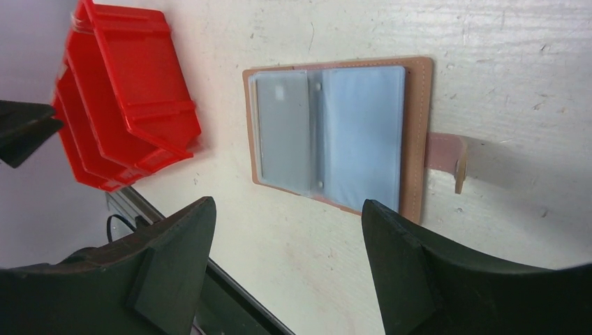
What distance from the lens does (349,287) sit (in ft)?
0.821

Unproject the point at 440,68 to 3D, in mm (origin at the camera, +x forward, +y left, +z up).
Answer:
(162, -79, 53)

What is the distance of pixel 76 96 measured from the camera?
1.481ft

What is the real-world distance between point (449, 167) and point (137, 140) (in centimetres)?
37.7

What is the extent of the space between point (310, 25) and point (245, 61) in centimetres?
7.8

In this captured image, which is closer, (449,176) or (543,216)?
(543,216)

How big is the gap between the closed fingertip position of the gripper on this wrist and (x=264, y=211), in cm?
15.9

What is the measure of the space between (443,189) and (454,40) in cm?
8.1

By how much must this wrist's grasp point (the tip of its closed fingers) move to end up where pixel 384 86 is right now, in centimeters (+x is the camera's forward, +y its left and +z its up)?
(2.7, -5.6, 6.5)

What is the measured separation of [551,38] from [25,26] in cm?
72.9

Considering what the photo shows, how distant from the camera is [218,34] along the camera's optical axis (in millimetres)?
285

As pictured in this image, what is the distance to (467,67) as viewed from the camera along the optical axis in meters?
0.153

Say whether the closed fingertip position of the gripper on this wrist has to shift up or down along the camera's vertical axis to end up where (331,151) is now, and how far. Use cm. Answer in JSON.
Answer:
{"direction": "up", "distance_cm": 2.9}

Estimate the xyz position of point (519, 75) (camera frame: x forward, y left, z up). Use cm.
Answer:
(13.9, -10.5, 4.3)

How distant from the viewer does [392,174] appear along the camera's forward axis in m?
0.187

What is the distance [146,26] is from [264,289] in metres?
0.314

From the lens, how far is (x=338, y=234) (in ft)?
0.798

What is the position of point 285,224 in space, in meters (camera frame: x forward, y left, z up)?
(0.287, 0.008, -0.054)

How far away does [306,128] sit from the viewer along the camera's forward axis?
0.739 feet

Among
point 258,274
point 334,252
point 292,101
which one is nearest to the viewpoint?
point 292,101

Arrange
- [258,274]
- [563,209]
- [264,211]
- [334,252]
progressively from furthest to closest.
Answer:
[258,274] > [264,211] > [334,252] > [563,209]

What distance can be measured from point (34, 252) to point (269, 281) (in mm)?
614

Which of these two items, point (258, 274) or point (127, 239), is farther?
point (258, 274)

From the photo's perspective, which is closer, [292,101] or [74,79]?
[292,101]

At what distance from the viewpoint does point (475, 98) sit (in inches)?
6.07

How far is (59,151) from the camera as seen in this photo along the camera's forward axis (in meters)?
0.619

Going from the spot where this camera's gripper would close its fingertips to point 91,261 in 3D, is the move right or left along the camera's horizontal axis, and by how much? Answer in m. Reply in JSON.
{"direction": "left", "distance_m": 0.045}
